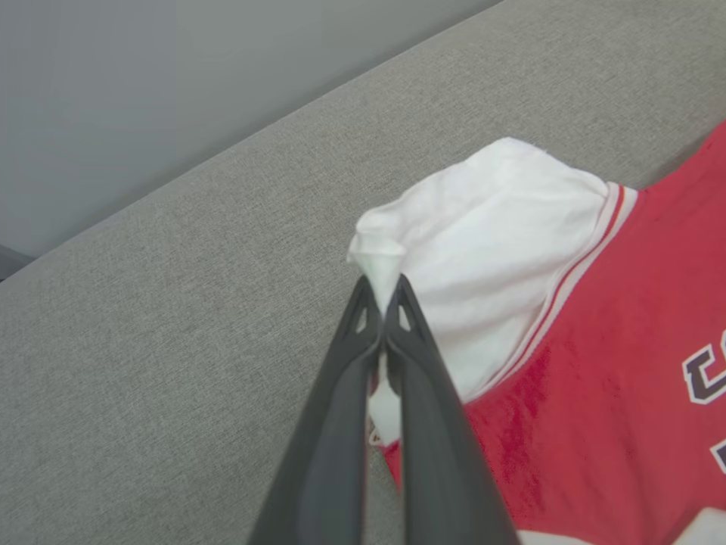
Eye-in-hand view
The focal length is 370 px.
Prompt: distance from camera to point x=662, y=89? Report lengths in cm.
Response: 23.4 cm

Prompt: Between the bare grey wall located at x=37, y=91 and point x=582, y=478, which is further from where the shot was taken?
Response: The bare grey wall located at x=37, y=91

Prompt: Could you estimate how far point x=417, y=275 is from the camera? Report lengths in cm.
Response: 11.8 cm

Prompt: In terms of distance from the camera, by what margin does point x=78, y=192 exceed point x=519, y=412? Report lengths in cm.
Response: 27.8 cm

Prompt: What depth would a depth sensor at the camera report for point x=307, y=350? Report lengths in cm.
Response: 19.9 cm

